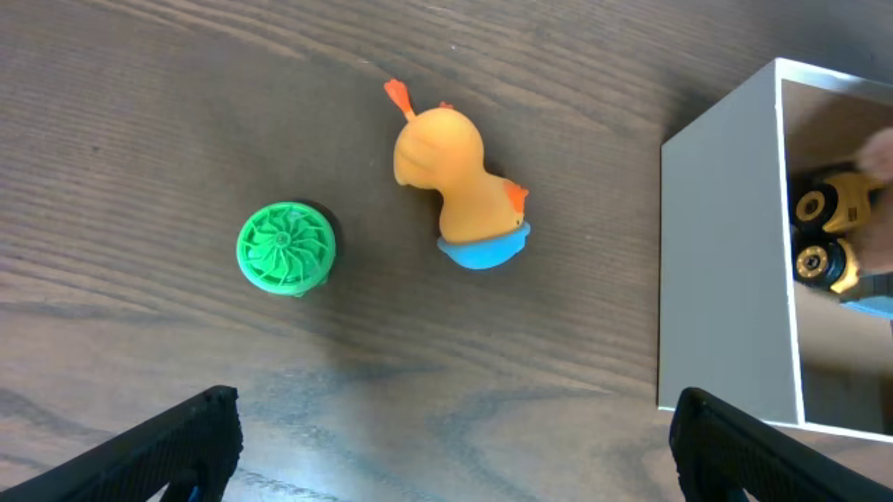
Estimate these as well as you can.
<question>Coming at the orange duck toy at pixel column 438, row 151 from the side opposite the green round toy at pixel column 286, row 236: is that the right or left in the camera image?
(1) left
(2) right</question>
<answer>(2) right</answer>
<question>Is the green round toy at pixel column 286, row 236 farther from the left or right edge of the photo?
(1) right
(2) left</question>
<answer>(1) right</answer>
